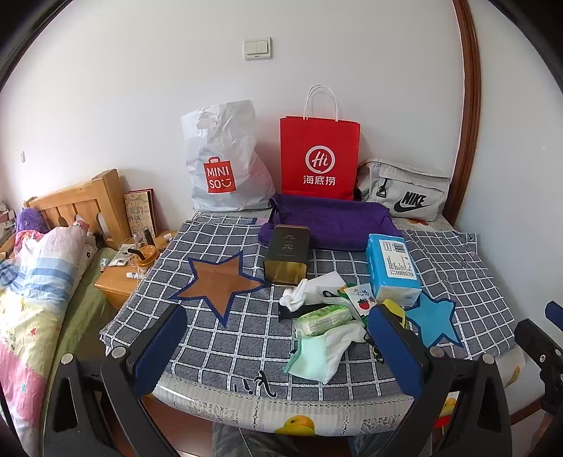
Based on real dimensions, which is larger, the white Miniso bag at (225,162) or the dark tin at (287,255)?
The white Miniso bag.

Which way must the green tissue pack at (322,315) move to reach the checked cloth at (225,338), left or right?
Left.

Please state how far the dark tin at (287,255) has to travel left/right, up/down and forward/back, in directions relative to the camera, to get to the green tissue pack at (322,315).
4.7 centimeters to the right, 8.1 centimeters down and 10.1 centimeters back.

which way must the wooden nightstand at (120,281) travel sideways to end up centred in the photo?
Right.

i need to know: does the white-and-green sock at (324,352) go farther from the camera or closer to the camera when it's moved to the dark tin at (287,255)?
Farther.

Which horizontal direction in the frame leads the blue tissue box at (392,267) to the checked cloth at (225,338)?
Left.

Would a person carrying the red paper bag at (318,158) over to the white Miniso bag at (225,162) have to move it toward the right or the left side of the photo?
Left.

